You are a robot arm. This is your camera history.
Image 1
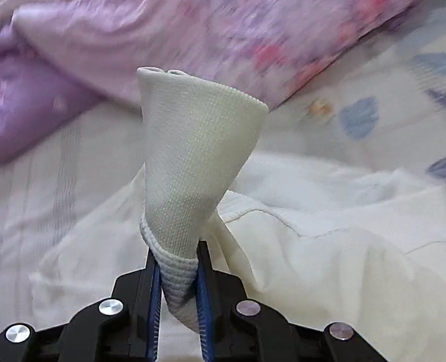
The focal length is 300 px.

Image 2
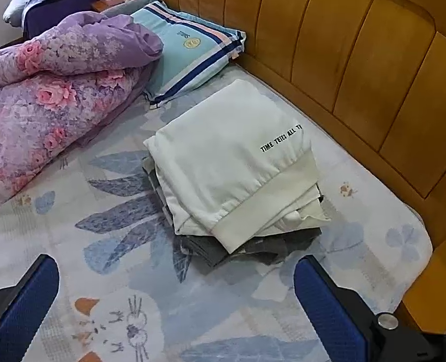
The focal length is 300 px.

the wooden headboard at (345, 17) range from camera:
0.580 m
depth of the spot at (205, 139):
0.603 m
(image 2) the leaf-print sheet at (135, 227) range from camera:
0.656 m
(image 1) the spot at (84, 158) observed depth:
0.546 m
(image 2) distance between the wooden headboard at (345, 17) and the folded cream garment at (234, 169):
0.432 m
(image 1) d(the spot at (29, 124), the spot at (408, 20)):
0.839 m
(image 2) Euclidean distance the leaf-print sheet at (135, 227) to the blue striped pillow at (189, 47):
0.587 m
